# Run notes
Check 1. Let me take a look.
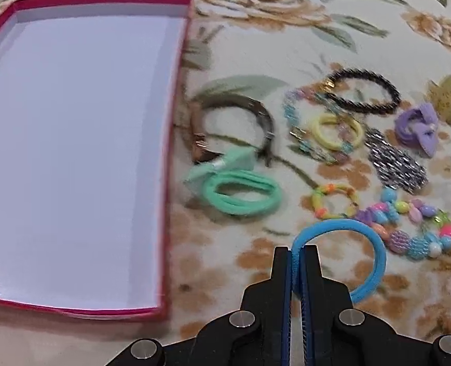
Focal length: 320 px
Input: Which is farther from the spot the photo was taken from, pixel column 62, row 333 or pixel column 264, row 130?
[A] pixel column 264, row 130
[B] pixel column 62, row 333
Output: [A] pixel column 264, row 130
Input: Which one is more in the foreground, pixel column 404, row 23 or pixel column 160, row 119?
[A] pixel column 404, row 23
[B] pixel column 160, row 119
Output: [B] pixel column 160, row 119
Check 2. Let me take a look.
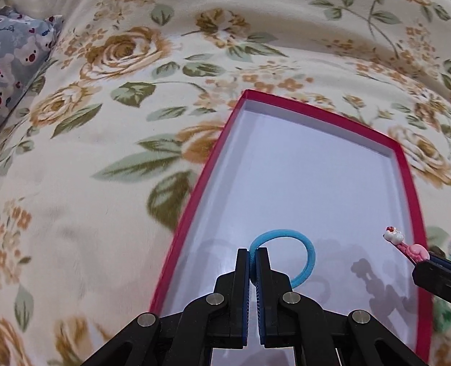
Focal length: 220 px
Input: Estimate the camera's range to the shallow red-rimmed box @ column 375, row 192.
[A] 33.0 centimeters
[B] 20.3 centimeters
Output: [B] 20.3 centimeters
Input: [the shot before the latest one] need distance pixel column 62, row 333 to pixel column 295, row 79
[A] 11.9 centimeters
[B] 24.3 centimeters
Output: [B] 24.3 centimeters
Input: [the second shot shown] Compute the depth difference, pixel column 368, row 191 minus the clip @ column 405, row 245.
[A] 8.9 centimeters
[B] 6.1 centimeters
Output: [A] 8.9 centimeters
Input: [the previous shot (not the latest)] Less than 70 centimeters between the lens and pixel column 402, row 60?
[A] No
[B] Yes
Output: [B] Yes
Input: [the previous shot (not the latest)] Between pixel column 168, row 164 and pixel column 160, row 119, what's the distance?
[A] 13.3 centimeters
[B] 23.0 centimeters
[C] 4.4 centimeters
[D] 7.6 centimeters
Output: [C] 4.4 centimeters
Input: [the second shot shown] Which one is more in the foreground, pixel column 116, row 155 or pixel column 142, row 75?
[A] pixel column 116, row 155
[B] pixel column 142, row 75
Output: [A] pixel column 116, row 155
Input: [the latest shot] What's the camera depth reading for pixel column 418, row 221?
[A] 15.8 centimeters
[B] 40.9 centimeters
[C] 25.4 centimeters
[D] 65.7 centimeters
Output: [A] 15.8 centimeters
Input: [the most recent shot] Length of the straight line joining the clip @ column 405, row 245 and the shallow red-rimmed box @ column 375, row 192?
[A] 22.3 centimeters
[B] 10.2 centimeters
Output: [B] 10.2 centimeters
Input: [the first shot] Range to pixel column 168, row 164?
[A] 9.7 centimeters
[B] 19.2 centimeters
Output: [B] 19.2 centimeters
